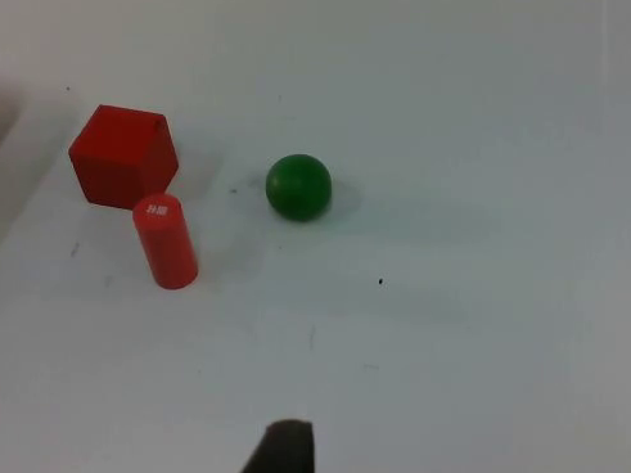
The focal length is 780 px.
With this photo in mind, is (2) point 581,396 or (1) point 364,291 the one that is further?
(1) point 364,291

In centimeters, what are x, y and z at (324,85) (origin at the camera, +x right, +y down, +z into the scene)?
(0.7, -12.1, 63.4)

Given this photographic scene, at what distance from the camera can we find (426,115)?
603 millimetres

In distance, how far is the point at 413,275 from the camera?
0.495m

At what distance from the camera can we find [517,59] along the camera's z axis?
0.647m

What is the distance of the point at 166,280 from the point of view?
1.622ft

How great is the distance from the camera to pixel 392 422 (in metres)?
0.425

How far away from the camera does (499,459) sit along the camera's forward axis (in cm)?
40.7

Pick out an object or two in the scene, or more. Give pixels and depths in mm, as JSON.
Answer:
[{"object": "green ball", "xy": [297, 185], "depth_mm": 509}, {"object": "cube", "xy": [124, 156], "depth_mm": 514}]

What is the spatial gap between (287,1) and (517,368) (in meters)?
0.420

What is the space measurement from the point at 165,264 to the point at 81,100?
0.695 feet

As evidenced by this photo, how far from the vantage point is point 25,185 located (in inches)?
22.25

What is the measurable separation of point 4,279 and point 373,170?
0.840 ft

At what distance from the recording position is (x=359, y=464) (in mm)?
409

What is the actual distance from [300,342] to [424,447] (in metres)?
0.098

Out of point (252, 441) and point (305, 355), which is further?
point (305, 355)

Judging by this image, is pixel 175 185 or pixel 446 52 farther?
pixel 446 52

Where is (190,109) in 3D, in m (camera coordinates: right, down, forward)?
(-0.097, -0.098, 0.618)
